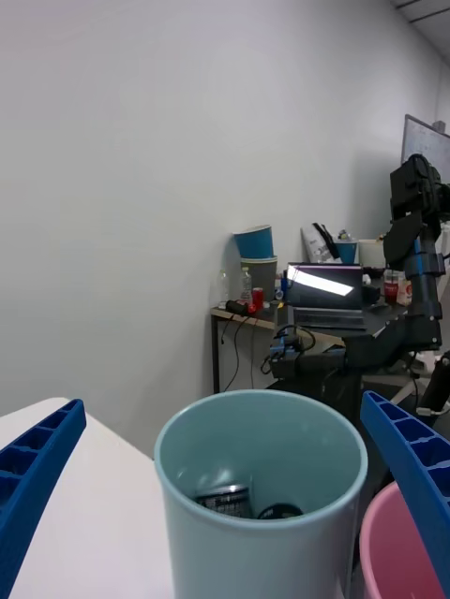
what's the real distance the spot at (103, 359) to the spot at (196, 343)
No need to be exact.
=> 0.5 m
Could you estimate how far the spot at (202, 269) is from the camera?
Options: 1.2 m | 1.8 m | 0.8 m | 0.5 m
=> 1.8 m
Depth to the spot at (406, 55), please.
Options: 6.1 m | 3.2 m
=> 3.2 m
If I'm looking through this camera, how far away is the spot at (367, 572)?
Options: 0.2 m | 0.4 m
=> 0.2 m
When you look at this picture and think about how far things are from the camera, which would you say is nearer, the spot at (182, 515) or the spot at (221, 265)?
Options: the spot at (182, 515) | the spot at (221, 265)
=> the spot at (182, 515)
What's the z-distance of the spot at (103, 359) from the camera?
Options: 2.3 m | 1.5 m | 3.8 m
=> 1.5 m
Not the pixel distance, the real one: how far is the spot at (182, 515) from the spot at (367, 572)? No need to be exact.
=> 0.1 m
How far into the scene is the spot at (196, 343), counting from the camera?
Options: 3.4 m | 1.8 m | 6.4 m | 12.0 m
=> 1.8 m
